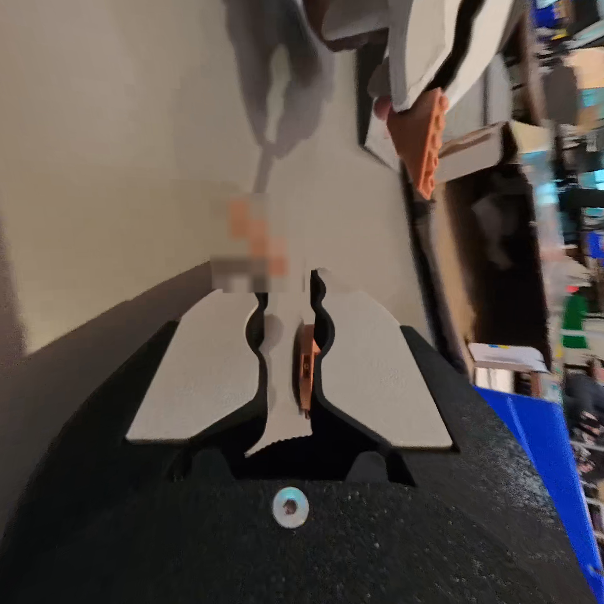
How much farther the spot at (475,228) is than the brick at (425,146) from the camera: 33 centimetres.
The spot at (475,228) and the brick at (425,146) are 39 centimetres apart.
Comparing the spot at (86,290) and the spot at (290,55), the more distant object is the spot at (290,55).
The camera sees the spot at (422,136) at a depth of 11 centimetres.
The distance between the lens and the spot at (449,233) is 37 centimetres.
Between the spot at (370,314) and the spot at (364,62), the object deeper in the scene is the spot at (364,62).
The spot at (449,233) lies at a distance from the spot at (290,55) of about 26 centimetres.
